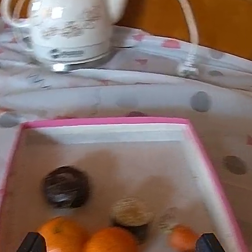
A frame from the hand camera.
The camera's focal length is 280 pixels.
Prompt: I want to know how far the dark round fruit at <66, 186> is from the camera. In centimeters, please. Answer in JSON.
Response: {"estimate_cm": 24.0}

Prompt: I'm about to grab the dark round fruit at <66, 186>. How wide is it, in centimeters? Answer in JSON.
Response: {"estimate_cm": 4.3}

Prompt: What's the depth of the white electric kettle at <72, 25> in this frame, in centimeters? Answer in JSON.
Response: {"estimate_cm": 40.1}

